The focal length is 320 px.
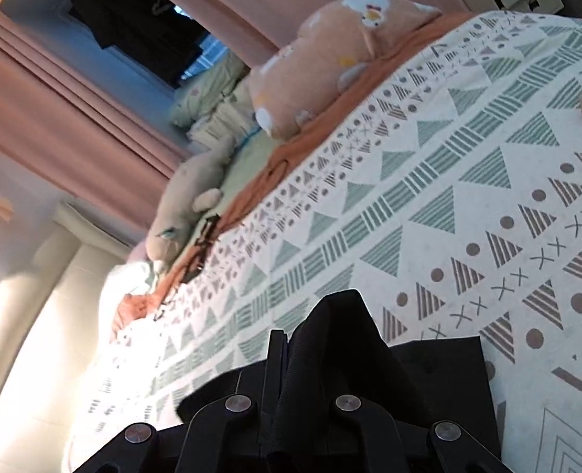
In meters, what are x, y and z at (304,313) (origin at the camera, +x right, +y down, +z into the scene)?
(0.019, 0.107, 0.441)

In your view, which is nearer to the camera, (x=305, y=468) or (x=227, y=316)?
(x=305, y=468)

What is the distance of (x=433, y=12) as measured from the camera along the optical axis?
70.9cm

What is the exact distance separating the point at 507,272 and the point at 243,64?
1697 millimetres

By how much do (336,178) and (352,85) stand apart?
15.75 inches

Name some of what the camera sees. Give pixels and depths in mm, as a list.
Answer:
- bedspread (466, 190): 336 mm

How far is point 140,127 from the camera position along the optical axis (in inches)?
56.64

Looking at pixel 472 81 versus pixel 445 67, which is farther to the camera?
pixel 445 67

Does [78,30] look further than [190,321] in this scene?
Yes

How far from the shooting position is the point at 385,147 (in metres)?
0.53

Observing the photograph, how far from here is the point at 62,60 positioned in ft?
3.79

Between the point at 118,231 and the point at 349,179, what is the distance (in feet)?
5.52

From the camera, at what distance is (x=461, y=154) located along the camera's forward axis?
0.38 meters

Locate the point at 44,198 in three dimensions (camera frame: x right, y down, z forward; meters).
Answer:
(-1.557, -0.269, 1.605)

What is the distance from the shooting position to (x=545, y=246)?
0.718 feet

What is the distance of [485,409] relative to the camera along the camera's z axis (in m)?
0.17

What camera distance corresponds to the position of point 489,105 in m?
0.37

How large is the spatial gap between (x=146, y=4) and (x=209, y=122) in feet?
2.96
